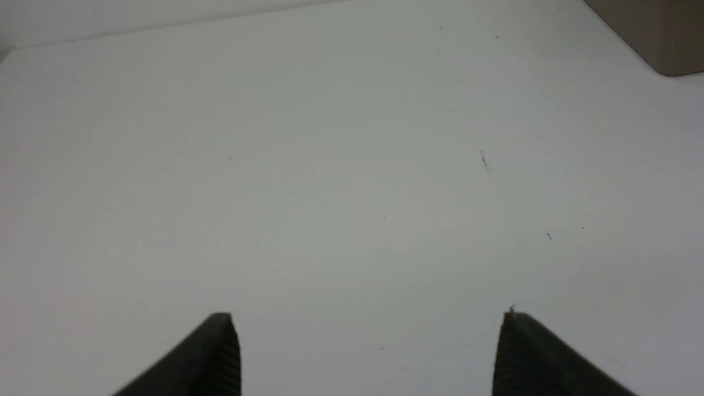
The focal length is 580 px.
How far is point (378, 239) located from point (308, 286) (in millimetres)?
48

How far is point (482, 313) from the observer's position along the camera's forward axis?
0.275m

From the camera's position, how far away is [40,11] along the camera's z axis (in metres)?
0.537

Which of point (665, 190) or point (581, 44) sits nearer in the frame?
point (665, 190)

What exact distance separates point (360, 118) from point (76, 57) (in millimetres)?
293

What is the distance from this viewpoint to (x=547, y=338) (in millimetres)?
101

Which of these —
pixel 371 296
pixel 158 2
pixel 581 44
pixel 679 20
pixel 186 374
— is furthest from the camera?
pixel 158 2

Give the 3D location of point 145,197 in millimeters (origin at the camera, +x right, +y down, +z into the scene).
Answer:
(-132, -1, 371)

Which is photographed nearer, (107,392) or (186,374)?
(186,374)

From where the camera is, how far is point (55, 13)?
1.770 feet

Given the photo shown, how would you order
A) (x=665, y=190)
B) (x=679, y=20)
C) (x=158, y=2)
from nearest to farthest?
1. (x=665, y=190)
2. (x=679, y=20)
3. (x=158, y=2)

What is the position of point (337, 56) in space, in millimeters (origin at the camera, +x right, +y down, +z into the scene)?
(-12, -116, 477)

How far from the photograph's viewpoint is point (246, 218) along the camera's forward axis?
0.344m

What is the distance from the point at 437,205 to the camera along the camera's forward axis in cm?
33.4

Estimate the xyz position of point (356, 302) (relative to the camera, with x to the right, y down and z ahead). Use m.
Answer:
(0.002, 0.052, 0.288)

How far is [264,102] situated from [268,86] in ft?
0.075

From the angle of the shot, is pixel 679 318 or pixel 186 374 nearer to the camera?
pixel 186 374

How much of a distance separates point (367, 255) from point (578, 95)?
0.652 ft

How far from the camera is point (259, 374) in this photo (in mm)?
264

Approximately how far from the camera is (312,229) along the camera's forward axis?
0.331 m

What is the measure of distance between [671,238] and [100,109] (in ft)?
1.332

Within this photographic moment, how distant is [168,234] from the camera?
34.3cm

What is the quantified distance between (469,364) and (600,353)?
0.057 meters
